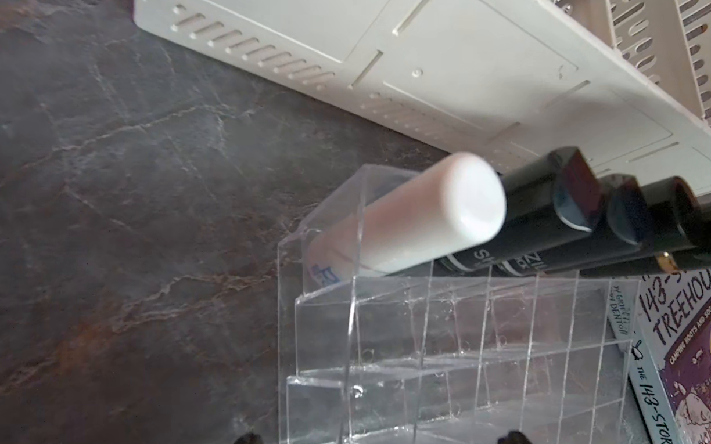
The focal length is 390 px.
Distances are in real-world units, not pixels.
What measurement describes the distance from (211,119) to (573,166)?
0.423 feet

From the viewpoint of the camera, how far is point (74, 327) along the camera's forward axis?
120 millimetres

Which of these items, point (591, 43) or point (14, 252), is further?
point (591, 43)

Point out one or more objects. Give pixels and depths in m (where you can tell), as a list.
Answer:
- white lipstick (431, 223): 0.080 m
- organizer (431, 397)

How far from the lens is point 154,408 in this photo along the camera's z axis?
0.124m

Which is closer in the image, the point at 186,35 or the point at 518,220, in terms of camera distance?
the point at 518,220

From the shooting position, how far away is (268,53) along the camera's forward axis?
0.158 m

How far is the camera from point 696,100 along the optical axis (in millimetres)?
188

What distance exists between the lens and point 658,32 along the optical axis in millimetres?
211

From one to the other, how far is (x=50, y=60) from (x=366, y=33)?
0.105 metres

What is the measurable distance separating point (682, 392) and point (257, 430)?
0.270 meters

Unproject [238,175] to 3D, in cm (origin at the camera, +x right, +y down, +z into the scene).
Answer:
(-4.5, -1.7, 15.6)

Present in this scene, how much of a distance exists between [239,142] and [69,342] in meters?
0.083

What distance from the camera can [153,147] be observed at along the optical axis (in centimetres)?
14.4

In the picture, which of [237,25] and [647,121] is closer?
[237,25]

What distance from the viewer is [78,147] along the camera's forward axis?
133 mm

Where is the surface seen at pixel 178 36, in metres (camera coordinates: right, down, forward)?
(-0.066, -0.065, 0.154)

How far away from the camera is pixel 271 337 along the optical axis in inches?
5.76
